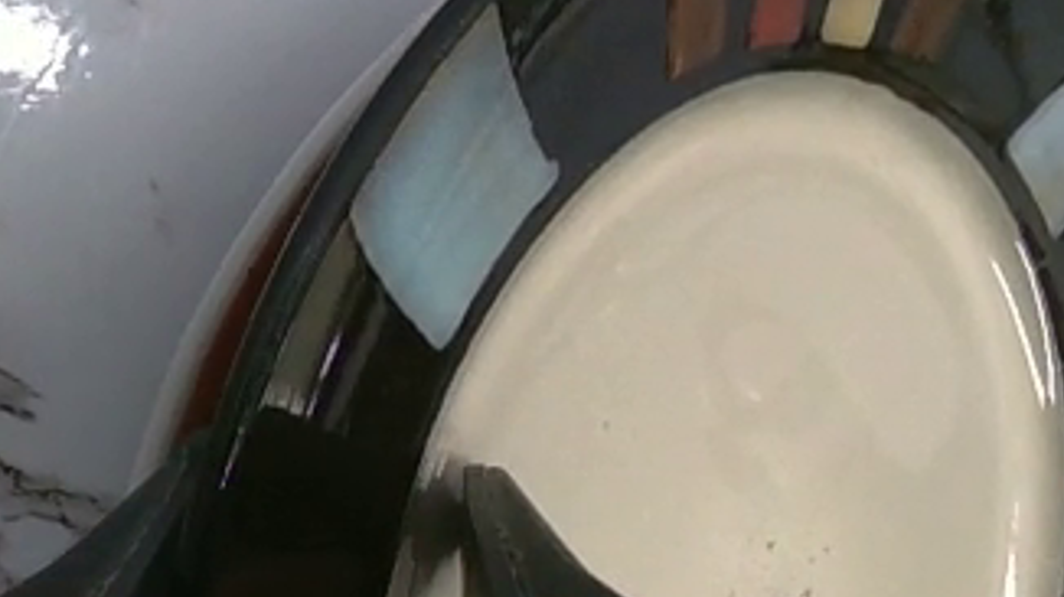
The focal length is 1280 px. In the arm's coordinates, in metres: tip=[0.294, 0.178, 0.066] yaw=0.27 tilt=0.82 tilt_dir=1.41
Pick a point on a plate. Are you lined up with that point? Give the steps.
Plate: at (765, 220)
Where the gripper would land if lowered vertically: (332, 496)
Error right in the picture ≈ 0.070 m
Error up in the picture ≈ 0.029 m
Picture right, in the arm's axes = (cos(yaw), sin(yaw)) = (cos(0.27), sin(0.27)) = (0.964, 0.267)
Picture up, in the arm's axes = (-sin(yaw), cos(yaw)) = (-0.267, 0.964)
Move = error right · picture right + error up · picture up = 0.070 · (0.964, 0.267) + 0.029 · (-0.267, 0.964) = (0.060, 0.047) m
New position = tip + move = (0.294, 0.178) + (0.060, 0.047) = (0.354, 0.225) m
Length of the move = √(0.060² + 0.047²) = 0.076 m
Lined up (within 0.02 m)? 0.076 ≥ 0.02, so no
